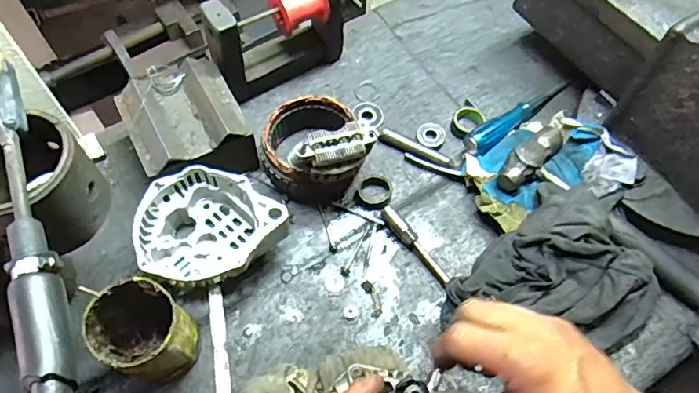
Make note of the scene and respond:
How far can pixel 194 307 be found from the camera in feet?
1.76

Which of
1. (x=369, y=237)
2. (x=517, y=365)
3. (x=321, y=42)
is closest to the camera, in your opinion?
(x=517, y=365)

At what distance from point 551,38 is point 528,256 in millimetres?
300

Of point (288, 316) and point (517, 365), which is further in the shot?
point (288, 316)

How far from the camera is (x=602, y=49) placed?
24.03 inches

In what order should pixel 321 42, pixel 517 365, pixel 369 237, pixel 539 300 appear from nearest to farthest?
pixel 517 365, pixel 539 300, pixel 369 237, pixel 321 42

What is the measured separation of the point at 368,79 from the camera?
2.310ft

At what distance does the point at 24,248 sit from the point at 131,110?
27.9cm

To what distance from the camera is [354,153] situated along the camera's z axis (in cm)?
52.8

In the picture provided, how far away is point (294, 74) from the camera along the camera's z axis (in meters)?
0.68

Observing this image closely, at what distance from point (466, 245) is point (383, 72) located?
266mm

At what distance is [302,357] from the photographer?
52.6cm

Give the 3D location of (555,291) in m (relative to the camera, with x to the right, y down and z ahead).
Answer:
(0.208, 0.096, 0.531)

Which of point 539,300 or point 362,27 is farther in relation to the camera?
point 362,27

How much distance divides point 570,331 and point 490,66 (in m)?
0.49

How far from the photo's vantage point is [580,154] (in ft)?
2.01

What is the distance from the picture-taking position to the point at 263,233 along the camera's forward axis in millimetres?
506

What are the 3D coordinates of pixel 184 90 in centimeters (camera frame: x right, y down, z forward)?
(-18.6, -11.9, 58.0)

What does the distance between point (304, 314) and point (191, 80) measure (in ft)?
0.94

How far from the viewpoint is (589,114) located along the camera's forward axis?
641 millimetres

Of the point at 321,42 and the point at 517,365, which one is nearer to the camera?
the point at 517,365

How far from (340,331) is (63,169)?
30.9 cm

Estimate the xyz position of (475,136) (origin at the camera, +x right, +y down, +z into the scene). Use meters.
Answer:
(0.148, -0.070, 0.616)
